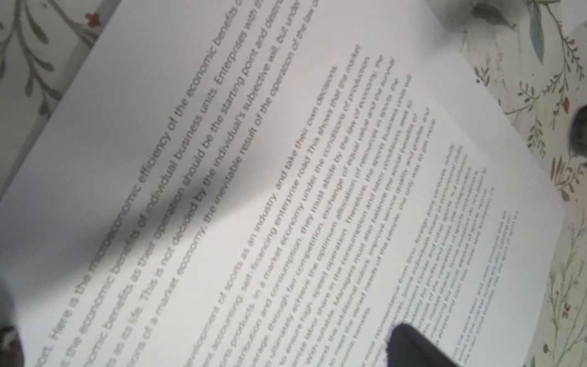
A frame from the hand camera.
Find the depth of the point at (37, 140).
A. 3.8 cm B. 18.1 cm C. 1.8 cm D. 8.3 cm
D. 8.3 cm

Tell me the depth offset from the point at (279, 129) to the point at (477, 62).
A. 23.5 cm B. 7.6 cm C. 13.3 cm D. 4.3 cm
B. 7.6 cm

The point at (552, 58) is how far from the camera?
A. 47.8 cm B. 158.4 cm C. 87.0 cm D. 26.3 cm
D. 26.3 cm

camera distance: the point at (553, 213) less than the point at (358, 138)?
A. Yes B. No
B. No

Depth of the point at (55, 94) from the viewer?
A. 1.8 cm B. 5.0 cm C. 3.0 cm D. 8.4 cm
D. 8.4 cm

how far between the point at (279, 129) and the point at (37, 140)
A. 1.4 cm B. 7.9 cm C. 4.4 cm D. 2.5 cm
B. 7.9 cm

How far are the point at (553, 213) and the point at (55, 94) from each other?
A. 30.6 cm B. 47.5 cm C. 19.7 cm
A. 30.6 cm

